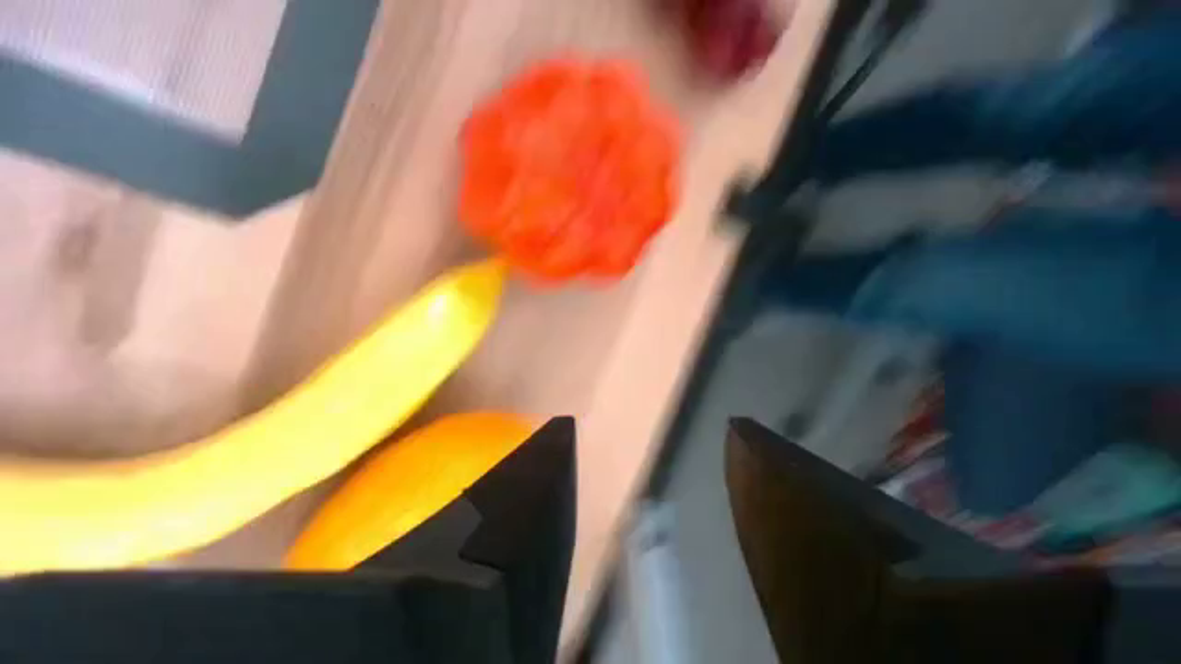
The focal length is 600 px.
Input: Reading the photo as a north-up map, which of the ridged red-orange fruit located at 567,170 or the yellow banana would you reach first when walking in from its southern edge?
Output: the yellow banana
Input: If the ridged red-orange fruit located at 567,170 were pushed directly away from the yellow banana, would it move to the right or left in the image?
Output: right
Input: In a left-right mirrored copy of this photo, which side shows the yellow banana, left or right?
Output: right
